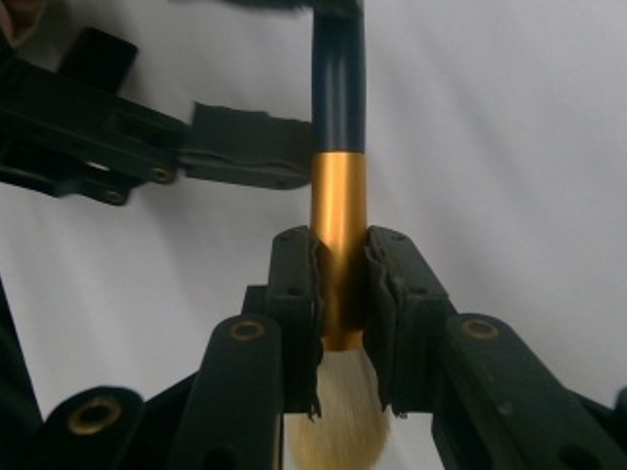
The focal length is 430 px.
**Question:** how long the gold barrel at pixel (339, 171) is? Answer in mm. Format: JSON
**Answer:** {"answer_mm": 42}

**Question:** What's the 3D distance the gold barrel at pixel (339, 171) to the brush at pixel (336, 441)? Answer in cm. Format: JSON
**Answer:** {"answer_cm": 6}

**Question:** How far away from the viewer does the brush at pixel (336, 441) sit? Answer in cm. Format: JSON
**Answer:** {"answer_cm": 9}

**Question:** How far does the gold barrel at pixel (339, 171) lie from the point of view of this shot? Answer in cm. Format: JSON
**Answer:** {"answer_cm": 9}

